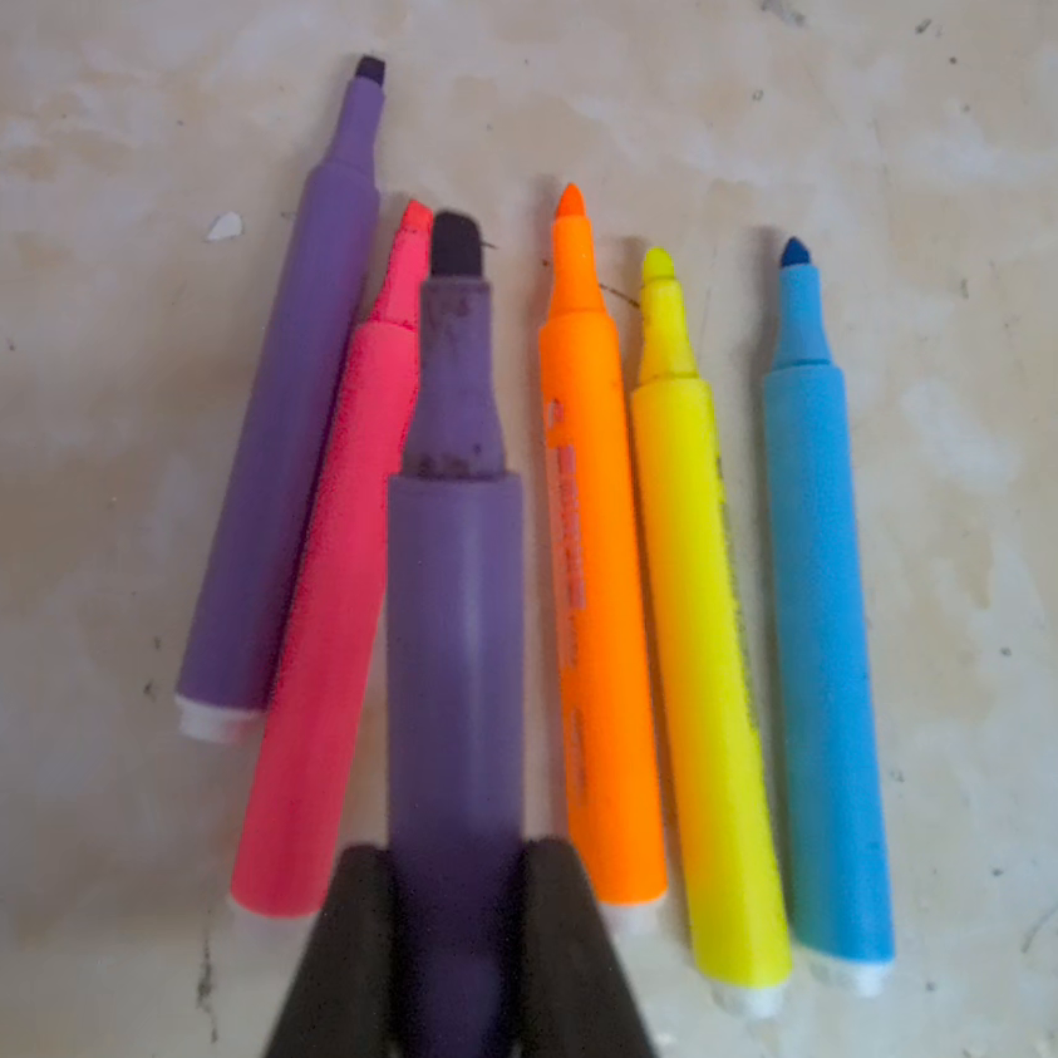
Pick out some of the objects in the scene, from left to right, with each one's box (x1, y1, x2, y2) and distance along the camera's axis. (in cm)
pink marker: [231, 202, 432, 917], 13.5 cm
orange marker: [540, 186, 669, 927], 13.9 cm
yellow marker: [631, 248, 791, 1017], 13.6 cm
blue marker: [763, 238, 895, 997], 13.9 cm

